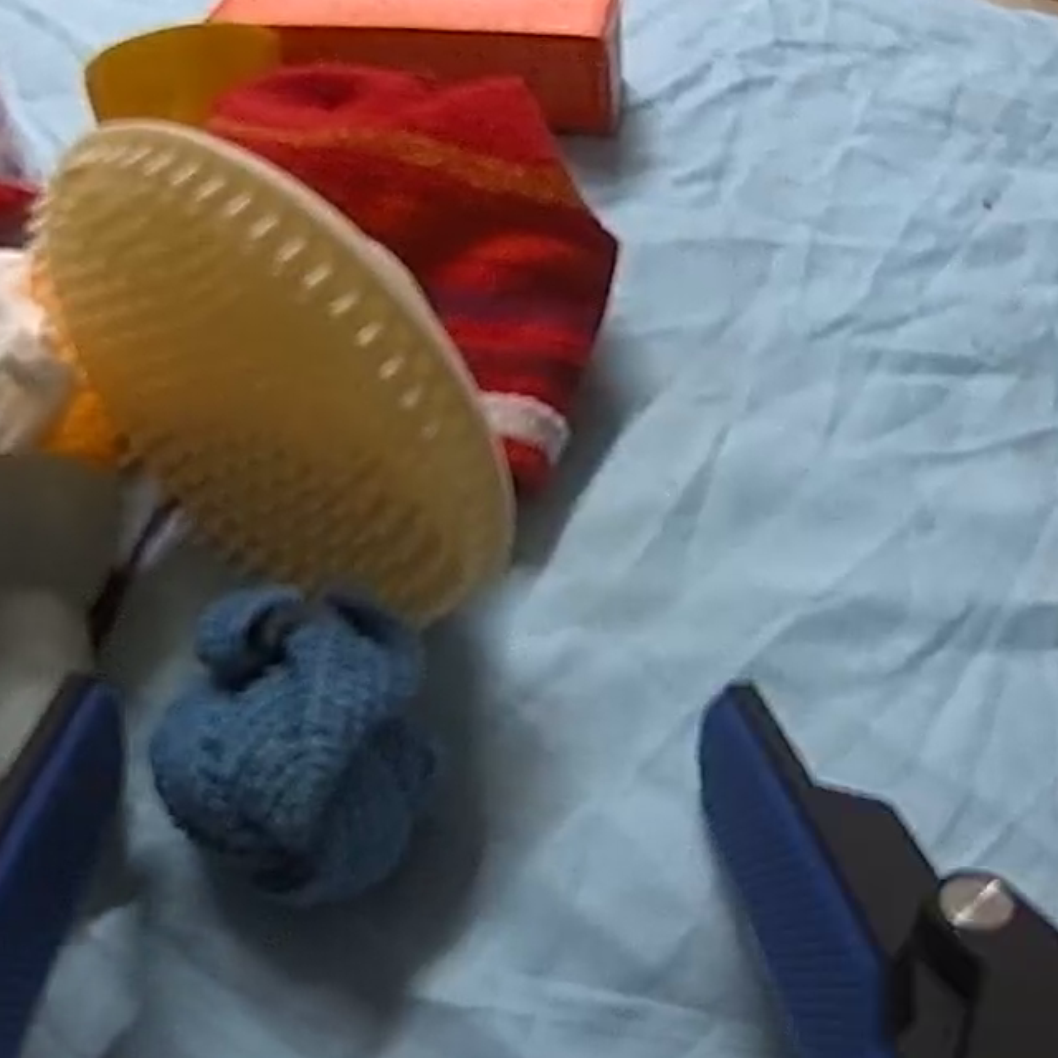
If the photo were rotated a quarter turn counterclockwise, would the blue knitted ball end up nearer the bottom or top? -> Bottom.
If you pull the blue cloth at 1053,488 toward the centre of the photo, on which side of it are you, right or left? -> Left.
